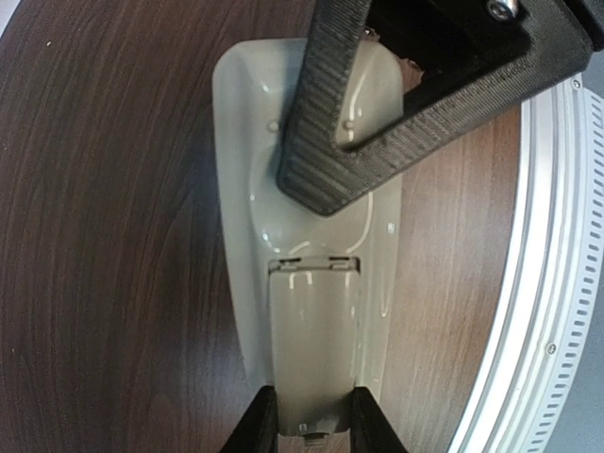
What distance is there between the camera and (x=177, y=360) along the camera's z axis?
0.241 m

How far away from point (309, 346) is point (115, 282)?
0.771ft

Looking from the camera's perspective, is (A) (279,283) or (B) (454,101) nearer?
(B) (454,101)

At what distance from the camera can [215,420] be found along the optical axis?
239 millimetres

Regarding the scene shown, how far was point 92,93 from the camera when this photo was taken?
248 mm

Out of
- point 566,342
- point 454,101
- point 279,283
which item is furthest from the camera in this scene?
point 566,342

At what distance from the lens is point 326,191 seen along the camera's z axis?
68mm

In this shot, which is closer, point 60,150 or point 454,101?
point 454,101

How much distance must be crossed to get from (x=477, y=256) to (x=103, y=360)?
0.349m

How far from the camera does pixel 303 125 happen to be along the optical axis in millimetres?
62

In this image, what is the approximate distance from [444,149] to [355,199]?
20.7 cm

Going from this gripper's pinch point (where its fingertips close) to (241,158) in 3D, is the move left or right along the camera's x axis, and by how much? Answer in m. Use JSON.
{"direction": "left", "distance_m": 0.018}

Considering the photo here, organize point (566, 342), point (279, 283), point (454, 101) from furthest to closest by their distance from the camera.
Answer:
point (566, 342), point (279, 283), point (454, 101)

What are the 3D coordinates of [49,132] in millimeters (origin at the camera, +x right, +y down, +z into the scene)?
(-279, -110, 249)

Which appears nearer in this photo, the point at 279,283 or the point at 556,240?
the point at 279,283

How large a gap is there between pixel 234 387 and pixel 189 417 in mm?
59

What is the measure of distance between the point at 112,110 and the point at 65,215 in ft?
0.365

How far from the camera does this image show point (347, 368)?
0.285ft

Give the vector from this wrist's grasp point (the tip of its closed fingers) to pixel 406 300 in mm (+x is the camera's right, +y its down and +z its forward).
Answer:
(74, -2, 144)

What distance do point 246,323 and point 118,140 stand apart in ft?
0.810

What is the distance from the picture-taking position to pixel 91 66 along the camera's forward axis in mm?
249

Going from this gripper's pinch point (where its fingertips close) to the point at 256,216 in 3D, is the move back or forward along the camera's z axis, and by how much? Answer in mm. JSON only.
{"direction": "back", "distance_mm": 17}

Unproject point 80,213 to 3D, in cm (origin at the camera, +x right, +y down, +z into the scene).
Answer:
(-21.6, -2.1, 24.6)

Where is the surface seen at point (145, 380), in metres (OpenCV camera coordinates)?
(-0.149, 0.131, 0.242)

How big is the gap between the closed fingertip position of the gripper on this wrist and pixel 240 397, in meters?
0.178

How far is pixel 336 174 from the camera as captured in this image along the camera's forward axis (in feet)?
0.217

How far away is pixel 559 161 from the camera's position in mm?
235
